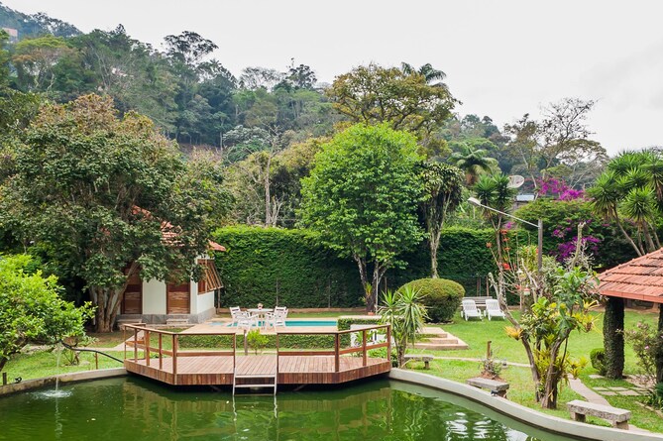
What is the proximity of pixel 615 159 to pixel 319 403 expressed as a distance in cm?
1546

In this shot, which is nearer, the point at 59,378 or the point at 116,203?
the point at 59,378

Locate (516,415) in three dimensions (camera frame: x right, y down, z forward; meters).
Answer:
(3.43, 3.60, 10.34)

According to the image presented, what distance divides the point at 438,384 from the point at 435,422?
227cm

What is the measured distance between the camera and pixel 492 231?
24702mm

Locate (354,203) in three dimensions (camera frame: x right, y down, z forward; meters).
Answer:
(0.95, -0.63, 22.73)

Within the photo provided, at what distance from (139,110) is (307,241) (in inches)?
1305

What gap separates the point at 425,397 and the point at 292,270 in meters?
12.7

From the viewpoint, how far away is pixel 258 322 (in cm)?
1780

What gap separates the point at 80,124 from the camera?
2168 cm

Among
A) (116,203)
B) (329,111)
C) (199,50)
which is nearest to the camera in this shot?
(116,203)

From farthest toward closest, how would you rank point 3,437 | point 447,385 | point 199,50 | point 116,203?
point 199,50, point 116,203, point 447,385, point 3,437

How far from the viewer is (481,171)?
84.5 feet

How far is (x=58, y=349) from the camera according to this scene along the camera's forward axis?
13179 mm

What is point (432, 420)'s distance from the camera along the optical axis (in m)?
10.6

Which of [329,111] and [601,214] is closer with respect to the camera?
[601,214]

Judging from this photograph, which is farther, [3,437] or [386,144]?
[386,144]

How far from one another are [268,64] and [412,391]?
69.2m

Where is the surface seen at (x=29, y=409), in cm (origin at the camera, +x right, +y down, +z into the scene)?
(-578, 366, 1147)

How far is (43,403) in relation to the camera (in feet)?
39.0

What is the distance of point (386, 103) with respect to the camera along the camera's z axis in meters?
33.8

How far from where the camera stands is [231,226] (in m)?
24.8

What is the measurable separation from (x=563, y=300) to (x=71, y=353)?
39.1 ft
